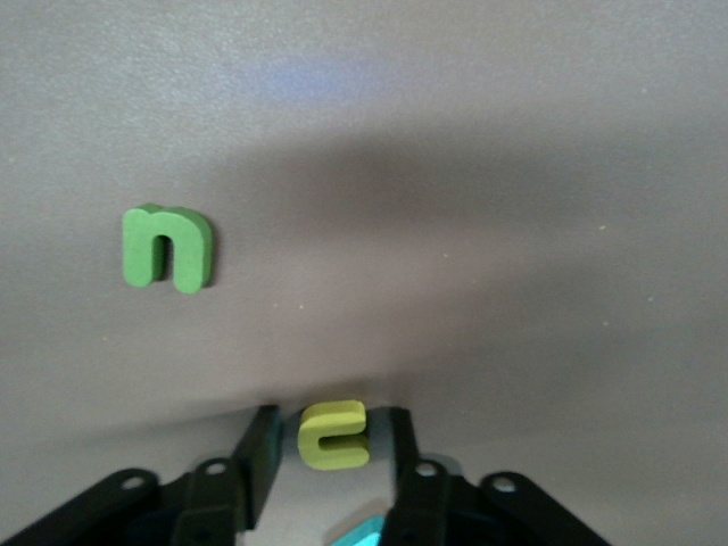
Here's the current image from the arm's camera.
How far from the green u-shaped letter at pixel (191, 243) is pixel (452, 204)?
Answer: roughly 0.078 meters
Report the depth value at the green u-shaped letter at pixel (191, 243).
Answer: It's about 0.127 meters away.
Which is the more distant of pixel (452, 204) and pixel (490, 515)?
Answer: Pixel (452, 204), it's more distant.
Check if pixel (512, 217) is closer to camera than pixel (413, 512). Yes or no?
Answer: no
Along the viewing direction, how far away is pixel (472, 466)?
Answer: Close to 0.166 meters.
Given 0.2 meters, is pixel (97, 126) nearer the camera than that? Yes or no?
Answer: yes
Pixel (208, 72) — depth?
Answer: It's roughly 0.121 meters from the lens.
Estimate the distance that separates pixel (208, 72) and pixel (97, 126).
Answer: Roughly 0.036 meters in a straight line.
